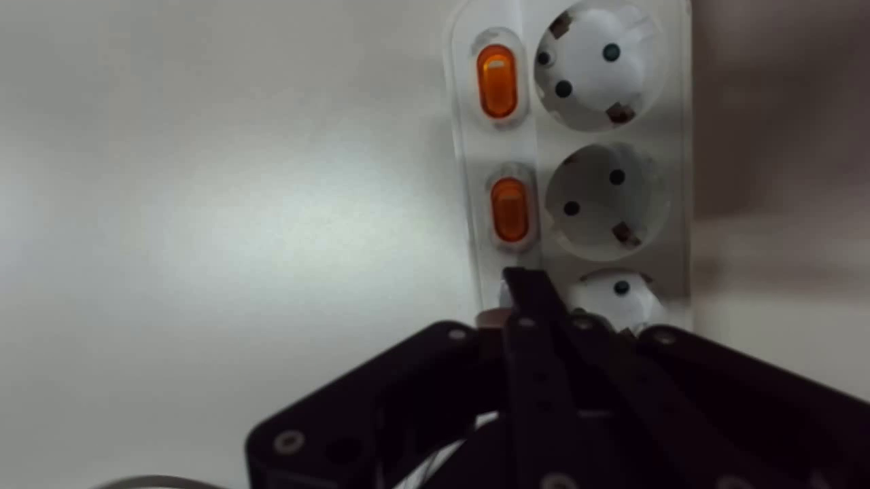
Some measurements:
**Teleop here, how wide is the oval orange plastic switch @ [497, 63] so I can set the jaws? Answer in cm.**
1.2 cm.

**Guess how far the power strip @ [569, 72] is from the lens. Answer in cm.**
16.5 cm.

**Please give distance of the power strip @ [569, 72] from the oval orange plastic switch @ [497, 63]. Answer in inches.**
1.1 in.

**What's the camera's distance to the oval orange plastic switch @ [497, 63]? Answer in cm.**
15.3 cm.

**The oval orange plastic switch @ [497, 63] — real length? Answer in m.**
0.022 m.

